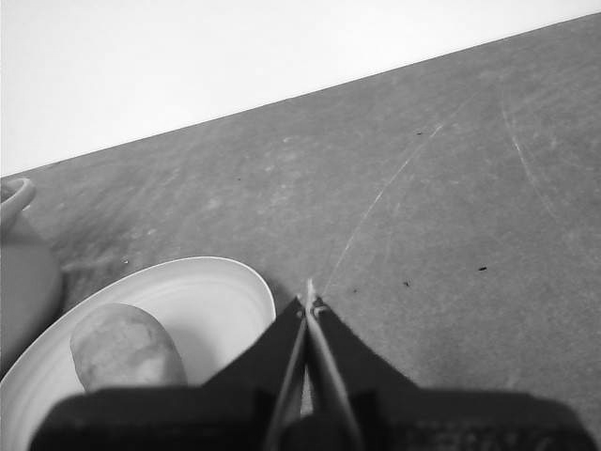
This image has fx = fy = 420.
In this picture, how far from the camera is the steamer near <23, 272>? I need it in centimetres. approx. 33.3 centimetres
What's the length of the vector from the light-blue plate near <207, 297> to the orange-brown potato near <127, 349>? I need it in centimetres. approx. 10.3 centimetres
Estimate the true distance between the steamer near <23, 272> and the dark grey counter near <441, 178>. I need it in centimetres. approx. 36.3 centimetres
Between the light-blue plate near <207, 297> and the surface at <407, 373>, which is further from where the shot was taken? the light-blue plate near <207, 297>
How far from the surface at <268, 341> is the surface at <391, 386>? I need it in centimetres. approx. 3.0 centimetres
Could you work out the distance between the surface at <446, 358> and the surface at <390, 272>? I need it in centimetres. approx. 8.5 centimetres
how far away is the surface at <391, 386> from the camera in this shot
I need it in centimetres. approx. 7.9 centimetres
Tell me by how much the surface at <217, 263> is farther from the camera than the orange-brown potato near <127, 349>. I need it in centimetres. approx. 10.5 centimetres
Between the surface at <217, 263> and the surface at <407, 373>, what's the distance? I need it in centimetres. approx. 17.5 centimetres
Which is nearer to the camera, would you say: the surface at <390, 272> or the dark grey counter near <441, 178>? the surface at <390, 272>
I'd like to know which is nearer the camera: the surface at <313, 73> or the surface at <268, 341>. the surface at <268, 341>
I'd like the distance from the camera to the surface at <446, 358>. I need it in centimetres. approx. 24.4 centimetres
